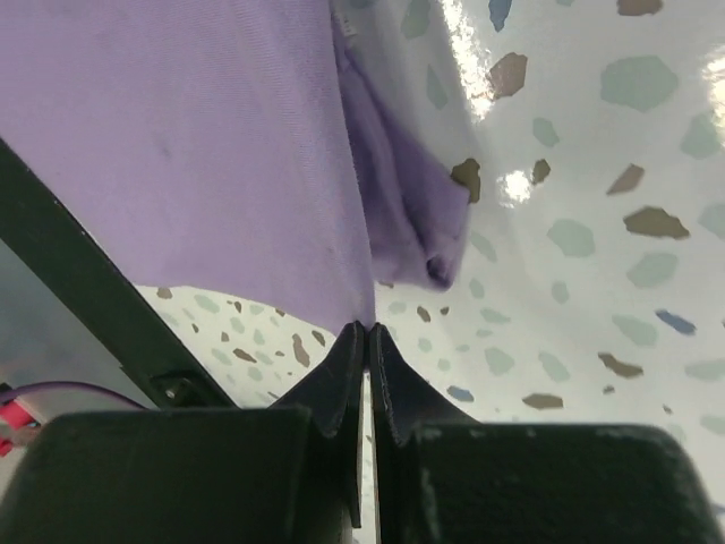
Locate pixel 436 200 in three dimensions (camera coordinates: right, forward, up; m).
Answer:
(0.027, 0.182, 0.032)

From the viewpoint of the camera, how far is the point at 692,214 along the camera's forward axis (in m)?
0.148

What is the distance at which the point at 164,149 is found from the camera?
0.222 metres

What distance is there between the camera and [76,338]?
437 millimetres

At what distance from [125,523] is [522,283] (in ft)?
0.604

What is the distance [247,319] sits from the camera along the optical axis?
0.986ft

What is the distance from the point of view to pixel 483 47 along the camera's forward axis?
0.144m

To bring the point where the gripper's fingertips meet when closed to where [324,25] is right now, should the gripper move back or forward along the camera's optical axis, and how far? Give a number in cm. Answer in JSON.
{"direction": "back", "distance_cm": 1.9}

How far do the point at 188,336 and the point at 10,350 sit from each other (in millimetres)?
378

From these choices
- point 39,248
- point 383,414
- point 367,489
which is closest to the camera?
point 383,414

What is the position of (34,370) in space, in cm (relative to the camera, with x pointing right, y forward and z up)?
(-43.2, 56.4, -11.7)

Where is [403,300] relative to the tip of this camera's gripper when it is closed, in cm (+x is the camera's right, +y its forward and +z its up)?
(1.8, 8.1, 0.7)

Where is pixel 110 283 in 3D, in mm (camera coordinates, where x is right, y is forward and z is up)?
(-204, 345, -4)

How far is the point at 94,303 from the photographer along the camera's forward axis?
1.228 feet

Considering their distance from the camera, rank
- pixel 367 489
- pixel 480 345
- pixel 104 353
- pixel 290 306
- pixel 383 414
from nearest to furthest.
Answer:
pixel 383 414 → pixel 367 489 → pixel 480 345 → pixel 290 306 → pixel 104 353

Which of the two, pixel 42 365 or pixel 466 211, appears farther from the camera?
pixel 42 365

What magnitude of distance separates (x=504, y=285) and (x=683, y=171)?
7.9 centimetres

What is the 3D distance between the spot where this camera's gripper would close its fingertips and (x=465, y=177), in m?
0.073

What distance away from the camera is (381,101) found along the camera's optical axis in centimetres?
16.9

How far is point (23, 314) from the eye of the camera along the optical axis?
1.501ft

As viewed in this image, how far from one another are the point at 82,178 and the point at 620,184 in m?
0.292

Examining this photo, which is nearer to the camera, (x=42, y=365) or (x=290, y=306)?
(x=290, y=306)

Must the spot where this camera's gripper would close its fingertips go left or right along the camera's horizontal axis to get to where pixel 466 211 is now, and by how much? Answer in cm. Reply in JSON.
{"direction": "right", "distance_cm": 4.0}

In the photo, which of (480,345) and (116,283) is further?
(116,283)

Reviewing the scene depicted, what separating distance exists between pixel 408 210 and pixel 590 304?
0.086m

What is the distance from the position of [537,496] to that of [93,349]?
1.646 feet

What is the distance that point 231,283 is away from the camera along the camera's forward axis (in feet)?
0.899
